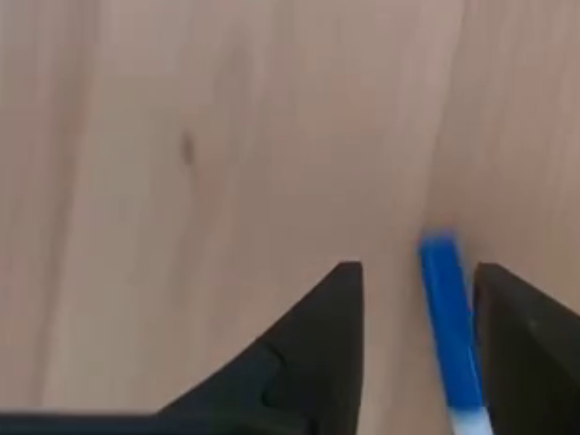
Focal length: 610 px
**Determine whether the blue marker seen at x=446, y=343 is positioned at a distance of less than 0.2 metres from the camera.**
yep

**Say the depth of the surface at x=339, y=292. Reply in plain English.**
The surface at x=339, y=292 lies at roughly 9.3 centimetres from the camera.

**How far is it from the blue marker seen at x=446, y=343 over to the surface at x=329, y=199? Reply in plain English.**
The distance of the blue marker seen at x=446, y=343 from the surface at x=329, y=199 is about 4.7 centimetres.

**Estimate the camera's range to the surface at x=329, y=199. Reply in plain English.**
Along the camera's viewing axis, the surface at x=329, y=199 is 15.9 centimetres out.

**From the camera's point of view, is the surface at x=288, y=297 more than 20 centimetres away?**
nope

